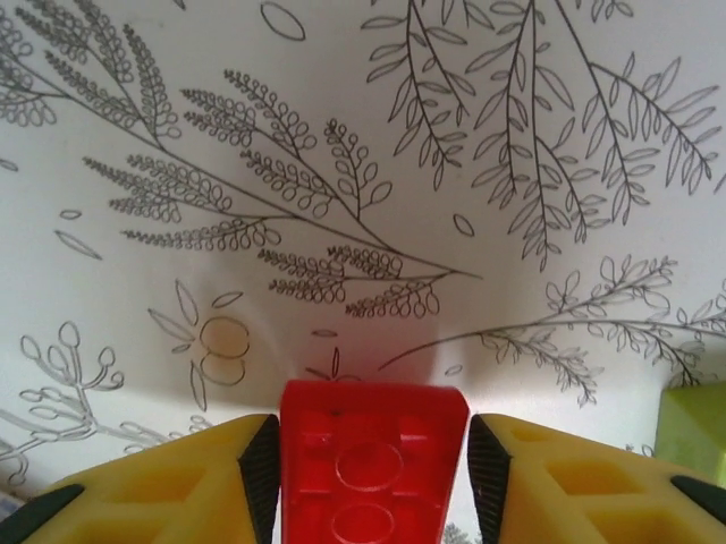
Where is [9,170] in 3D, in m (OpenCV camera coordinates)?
(-0.064, -0.018, 0.079)

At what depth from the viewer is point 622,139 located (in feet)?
0.26

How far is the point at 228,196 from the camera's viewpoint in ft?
0.27

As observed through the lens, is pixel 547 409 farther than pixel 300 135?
Yes

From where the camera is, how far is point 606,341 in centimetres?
9.7

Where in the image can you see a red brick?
(373, 477)

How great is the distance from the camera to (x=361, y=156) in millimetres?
80

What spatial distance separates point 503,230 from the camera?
86 millimetres

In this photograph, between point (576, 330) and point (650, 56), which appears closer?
point (650, 56)

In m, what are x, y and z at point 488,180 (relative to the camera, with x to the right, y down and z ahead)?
(0.023, -0.017, 0.082)

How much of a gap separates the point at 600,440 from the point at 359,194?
0.282 feet

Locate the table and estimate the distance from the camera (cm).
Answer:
(342, 136), 7.8 cm

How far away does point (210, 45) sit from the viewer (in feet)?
0.24

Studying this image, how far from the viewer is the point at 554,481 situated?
0.204 feet

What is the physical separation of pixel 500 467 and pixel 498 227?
0.04 m

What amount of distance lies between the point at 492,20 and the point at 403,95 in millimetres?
18

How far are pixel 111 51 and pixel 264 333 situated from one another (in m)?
0.06

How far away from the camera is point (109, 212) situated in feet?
0.27
